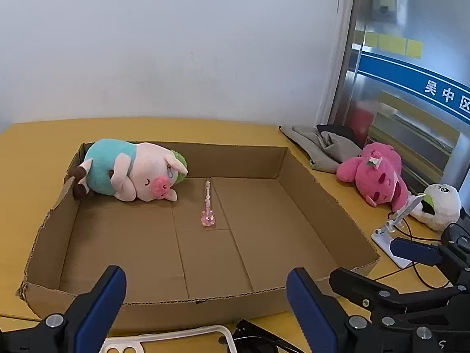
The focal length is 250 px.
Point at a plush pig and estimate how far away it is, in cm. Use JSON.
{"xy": [124, 170], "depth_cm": 38.9}
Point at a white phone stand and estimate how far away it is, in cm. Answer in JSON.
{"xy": [383, 237], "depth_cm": 43.9}
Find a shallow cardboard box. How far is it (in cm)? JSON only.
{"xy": [191, 274], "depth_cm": 32.8}
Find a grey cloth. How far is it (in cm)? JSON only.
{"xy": [328, 149], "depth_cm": 70.6}
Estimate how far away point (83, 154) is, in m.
0.431
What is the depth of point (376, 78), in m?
0.777
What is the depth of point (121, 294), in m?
0.106
